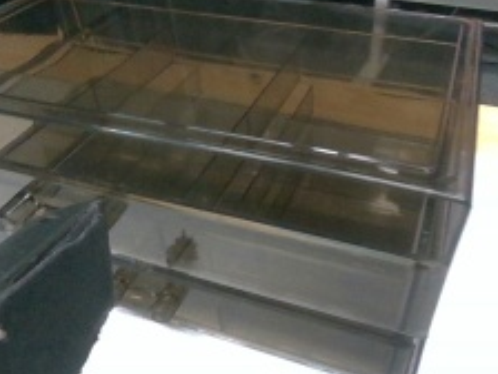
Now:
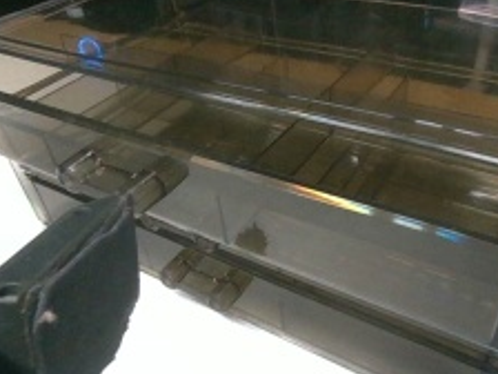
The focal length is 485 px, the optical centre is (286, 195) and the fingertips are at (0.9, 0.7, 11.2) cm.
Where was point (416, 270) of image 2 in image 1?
[331, 276]
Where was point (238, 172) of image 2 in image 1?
[171, 206]
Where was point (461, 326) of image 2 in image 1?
[373, 316]
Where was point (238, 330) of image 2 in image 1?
[180, 336]
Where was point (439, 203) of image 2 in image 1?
[341, 206]
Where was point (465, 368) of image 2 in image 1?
[381, 345]
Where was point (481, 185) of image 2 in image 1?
[377, 195]
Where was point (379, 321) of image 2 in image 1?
[303, 315]
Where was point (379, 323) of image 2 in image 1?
[303, 317]
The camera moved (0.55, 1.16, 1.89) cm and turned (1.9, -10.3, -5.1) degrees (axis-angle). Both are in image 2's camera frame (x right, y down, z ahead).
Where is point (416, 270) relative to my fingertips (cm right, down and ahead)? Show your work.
Match in image 1: (331, 276)
Lens distortion: small
Corrected for the turn = (331, 276) rotated by (-1.9, 10.3, 5.1) degrees = (413, 303)
Disparity in y = 303 - 270 = 33 px
Pixels from centre = 303 - 195 = 108 px
Depth = (focal length · move down - pixels from centre · move ahead) / disparity = (485 · 1.16 - 108 · 1.89) / 33 = (562.6 - 204.12) / 33 = 358.48 / 33 = 10.9 cm
Right of the camera = (x - centre x) · depth / focal length = (416 - 286) · 10.9 / 485 = 2.9 cm
Down from the camera = (y - centre y) · depth / focal length = (270 - 195) · 10.9 / 485 = 1.7 cm
Offset = (right, down, depth) - fingertips = (2.9, 1.7, 10.9) - (0.9, 0.7, 11.2) = (2.0, 1.0, -0.3) cm
Between the fingers? maybe
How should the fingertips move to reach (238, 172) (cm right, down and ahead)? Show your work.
Match in image 1: (171, 206)
Lens distortion: small
Corrected for the turn = (171, 206) rotated by (-1.9, 10.3, 5.1) degrees = (259, 215)
Disparity in y = 215 - 172 = 43 px
Pixels from centre = 215 - 195 = 20 px
Depth = (focal length · move down - pixels from centre · move ahead) / disparity = (485 · 1.16 - 20 · 1.89) / 43 = (562.6 - 37.8) / 43 = 524.8 / 43 = 12.2 cm
Right of the camera = (x - centre x) · depth / focal length = (238 - 286) · 12.2 / 485 = -1.2 cm
Down from the camera = (y - centre y) · depth / focal length = (172 - 195) · 12.2 / 485 = -0.6 cm
Offset = (right, down, depth) - fingertips = (-1.2, -0.6, 12.2) - (0.9, 0.7, 11.2) = (-2.1, -1.3, 1.0) cm
Between the fingers? maybe
